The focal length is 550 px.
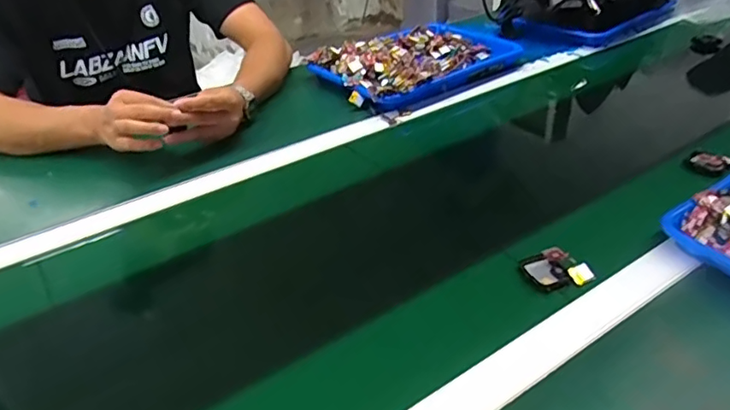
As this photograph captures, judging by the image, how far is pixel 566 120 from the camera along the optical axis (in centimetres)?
227.4

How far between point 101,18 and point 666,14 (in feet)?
3.68

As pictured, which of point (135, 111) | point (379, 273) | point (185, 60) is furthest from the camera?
point (379, 273)

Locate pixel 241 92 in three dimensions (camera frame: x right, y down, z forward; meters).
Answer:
(-0.186, -0.170, 0.836)

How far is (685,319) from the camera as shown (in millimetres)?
476

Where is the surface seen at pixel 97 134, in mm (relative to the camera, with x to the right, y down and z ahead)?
(-370, -98, 767)

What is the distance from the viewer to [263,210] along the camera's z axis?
83.2cm

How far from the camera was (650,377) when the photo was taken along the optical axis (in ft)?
1.41

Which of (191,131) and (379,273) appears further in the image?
(379,273)

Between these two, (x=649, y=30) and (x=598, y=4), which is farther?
(x=649, y=30)

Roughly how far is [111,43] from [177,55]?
0.396 feet

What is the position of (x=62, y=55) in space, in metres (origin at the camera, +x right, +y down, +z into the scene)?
(-0.530, -0.263, 0.971)

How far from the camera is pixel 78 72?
99.5 cm

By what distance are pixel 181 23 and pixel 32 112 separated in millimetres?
366

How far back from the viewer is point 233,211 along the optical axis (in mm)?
816

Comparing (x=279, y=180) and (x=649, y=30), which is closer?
(x=279, y=180)

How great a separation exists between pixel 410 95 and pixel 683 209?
412 millimetres

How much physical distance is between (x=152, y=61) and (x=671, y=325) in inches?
37.53

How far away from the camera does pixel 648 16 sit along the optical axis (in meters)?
1.13

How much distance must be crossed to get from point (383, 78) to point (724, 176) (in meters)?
0.49

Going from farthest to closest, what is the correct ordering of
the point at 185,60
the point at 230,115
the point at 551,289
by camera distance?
1. the point at 185,60
2. the point at 230,115
3. the point at 551,289

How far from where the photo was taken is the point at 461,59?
0.95 metres

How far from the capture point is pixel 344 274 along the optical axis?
1429 millimetres
